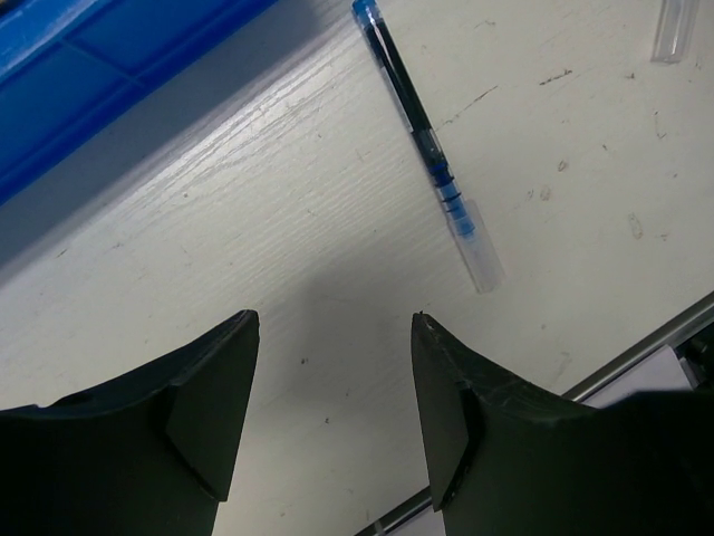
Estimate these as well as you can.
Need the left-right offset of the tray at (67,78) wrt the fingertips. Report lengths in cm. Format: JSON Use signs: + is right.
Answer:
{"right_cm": -8.3}
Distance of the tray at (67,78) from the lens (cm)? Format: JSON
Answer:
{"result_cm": 13.6}
